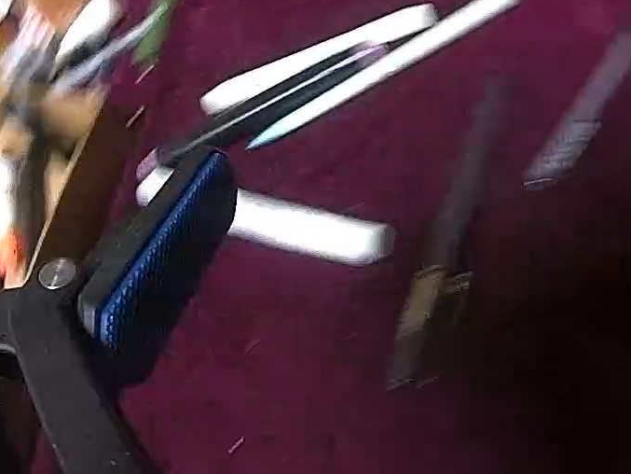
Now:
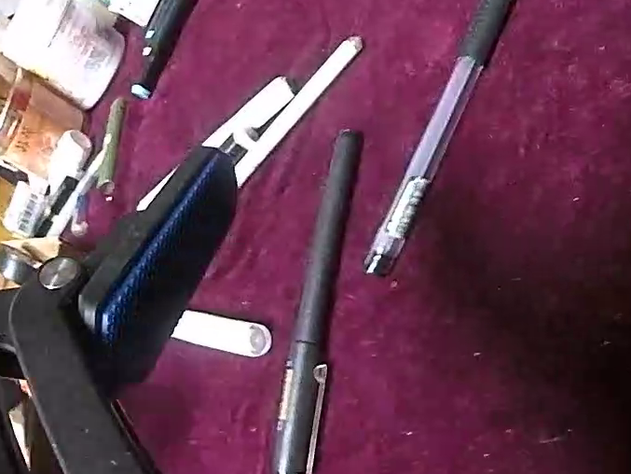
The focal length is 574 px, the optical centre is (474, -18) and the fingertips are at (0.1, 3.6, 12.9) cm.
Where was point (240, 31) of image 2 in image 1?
out of view
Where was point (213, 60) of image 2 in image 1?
out of view
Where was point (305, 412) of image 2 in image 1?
[438, 322]
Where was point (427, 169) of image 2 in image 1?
[595, 115]
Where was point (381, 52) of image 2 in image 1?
[530, 9]
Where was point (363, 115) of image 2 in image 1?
[510, 58]
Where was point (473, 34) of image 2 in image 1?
out of view
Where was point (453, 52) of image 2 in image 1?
[609, 27]
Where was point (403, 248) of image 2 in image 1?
[561, 179]
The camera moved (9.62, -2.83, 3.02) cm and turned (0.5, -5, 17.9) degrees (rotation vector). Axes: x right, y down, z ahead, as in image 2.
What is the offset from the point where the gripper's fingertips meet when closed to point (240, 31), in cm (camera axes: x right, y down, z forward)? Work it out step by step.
Same point in image 1: out of view, so can't triangulate
Estimated depth ≈ 33.7 cm
Right of the camera ≈ -14.7 cm
Down from the camera ≈ 3.0 cm
Offset = (right, down, depth) − fingertips = (-14.7, 3.0, 33.7) − (0.1, 3.6, 12.9) = (-14.8, -0.6, 20.8) cm
Between the fingers? no
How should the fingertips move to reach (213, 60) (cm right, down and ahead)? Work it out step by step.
Same point in image 1: out of view, so can't triangulate
Estimated depth ≈ 33.5 cm
Right of the camera ≈ -16.5 cm
Down from the camera ≈ 4.9 cm
Offset = (right, down, depth) − fingertips = (-16.5, 4.9, 33.5) − (0.1, 3.6, 12.9) = (-16.6, 1.3, 20.6) cm
Between the fingers? no
